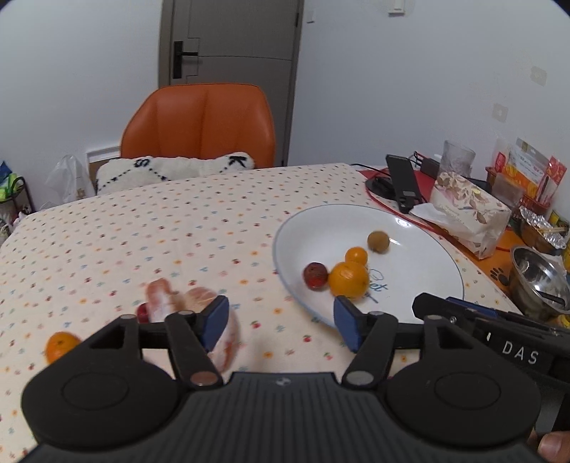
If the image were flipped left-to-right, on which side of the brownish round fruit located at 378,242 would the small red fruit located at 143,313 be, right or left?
right
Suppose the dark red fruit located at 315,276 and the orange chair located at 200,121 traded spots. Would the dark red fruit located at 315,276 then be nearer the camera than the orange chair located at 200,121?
no
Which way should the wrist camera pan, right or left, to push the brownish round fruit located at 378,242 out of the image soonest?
left
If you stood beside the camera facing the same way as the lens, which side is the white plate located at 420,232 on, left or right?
right
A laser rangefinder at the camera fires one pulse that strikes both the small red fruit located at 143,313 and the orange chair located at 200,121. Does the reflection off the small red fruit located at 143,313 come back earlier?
yes
